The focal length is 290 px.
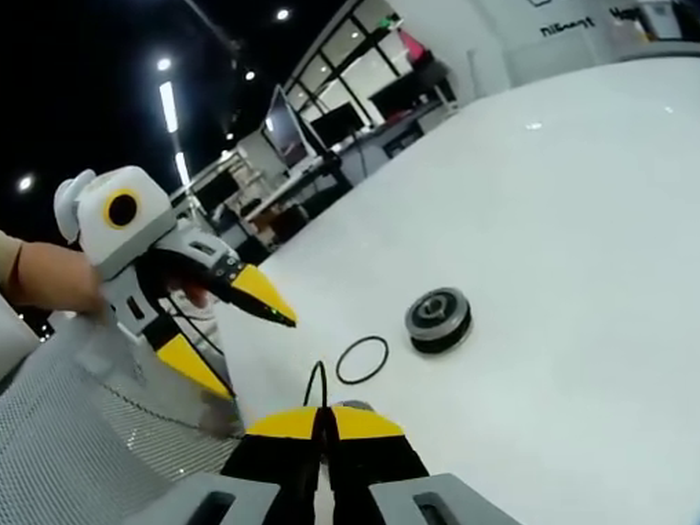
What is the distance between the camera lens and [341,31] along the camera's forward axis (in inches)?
110.79

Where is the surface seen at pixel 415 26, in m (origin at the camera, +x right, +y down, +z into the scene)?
(0.570, -1.855, 1.709)

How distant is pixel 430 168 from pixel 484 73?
1.801 m

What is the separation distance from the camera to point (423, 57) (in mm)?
1841

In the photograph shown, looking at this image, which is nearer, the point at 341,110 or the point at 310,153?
the point at 310,153

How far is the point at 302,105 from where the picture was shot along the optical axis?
4.143m

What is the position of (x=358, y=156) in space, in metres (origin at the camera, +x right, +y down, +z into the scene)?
(0.074, -0.767, 2.015)

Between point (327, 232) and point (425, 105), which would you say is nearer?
point (327, 232)

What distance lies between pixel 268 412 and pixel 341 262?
218mm

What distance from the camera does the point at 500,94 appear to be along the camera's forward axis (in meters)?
0.822

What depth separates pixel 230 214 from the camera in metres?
3.479

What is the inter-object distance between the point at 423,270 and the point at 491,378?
0.441ft

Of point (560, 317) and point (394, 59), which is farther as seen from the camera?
point (394, 59)

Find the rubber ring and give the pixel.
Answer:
(312,383)

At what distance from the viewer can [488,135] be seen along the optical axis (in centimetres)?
48.3

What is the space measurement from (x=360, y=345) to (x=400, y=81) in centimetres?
302.5

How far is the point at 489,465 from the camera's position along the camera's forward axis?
0.096 m

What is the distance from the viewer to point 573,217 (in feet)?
0.609
